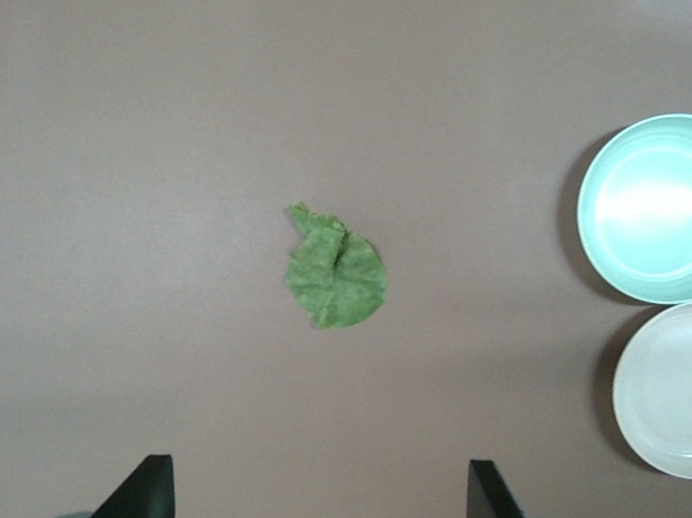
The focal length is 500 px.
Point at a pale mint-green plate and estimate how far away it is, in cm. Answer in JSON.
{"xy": [672, 206], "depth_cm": 53.9}
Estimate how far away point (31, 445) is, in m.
0.58
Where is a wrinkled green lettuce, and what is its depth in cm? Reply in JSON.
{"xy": [338, 271], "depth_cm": 54.9}
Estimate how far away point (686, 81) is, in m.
0.54
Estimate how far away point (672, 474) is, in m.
0.55
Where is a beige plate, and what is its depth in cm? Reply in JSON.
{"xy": [691, 387], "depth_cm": 55.3}
